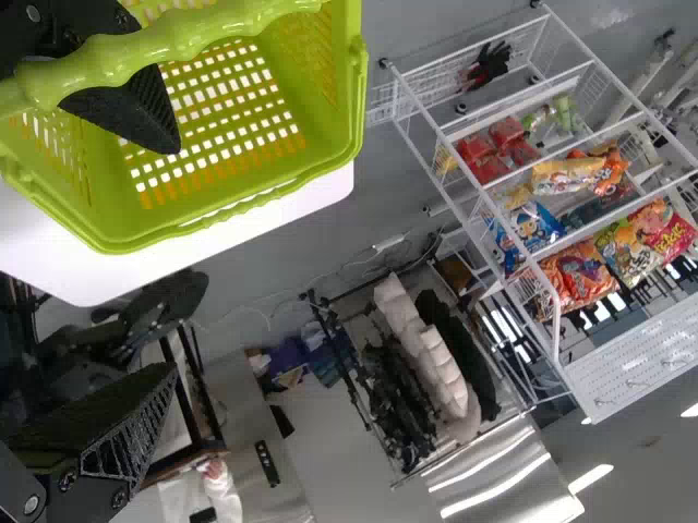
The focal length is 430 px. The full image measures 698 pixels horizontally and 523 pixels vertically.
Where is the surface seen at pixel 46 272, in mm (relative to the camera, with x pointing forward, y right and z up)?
(715, -508, -26)

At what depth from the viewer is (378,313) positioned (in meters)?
3.613

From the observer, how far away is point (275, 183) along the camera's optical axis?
1.357 ft

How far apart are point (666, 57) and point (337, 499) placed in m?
4.740

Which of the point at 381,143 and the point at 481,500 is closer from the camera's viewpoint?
the point at 381,143

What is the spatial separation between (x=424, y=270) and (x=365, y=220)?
1412mm

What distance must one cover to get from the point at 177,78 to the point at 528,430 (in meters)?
3.794

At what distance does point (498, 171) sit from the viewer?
1.571 m

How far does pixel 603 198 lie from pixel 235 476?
328.6 centimetres

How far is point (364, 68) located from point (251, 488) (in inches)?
148.05

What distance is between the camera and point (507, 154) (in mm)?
1632

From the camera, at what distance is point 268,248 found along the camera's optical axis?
104.25 inches

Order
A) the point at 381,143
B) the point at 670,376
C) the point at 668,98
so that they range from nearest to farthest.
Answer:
the point at 670,376 < the point at 381,143 < the point at 668,98

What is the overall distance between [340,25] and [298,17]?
0.079 m

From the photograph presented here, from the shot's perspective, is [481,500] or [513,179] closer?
[513,179]

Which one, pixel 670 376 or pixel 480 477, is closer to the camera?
pixel 670 376

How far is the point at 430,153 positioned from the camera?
241.7cm

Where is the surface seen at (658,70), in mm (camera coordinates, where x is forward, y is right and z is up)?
(2640, 1930, 1167)

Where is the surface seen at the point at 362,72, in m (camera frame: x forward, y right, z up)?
(0.324, 0.011, 0.141)

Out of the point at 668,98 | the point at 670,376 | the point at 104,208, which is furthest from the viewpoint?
the point at 668,98

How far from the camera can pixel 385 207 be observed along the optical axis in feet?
9.353

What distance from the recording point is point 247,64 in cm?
43.8

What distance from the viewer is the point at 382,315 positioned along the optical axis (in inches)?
141.66
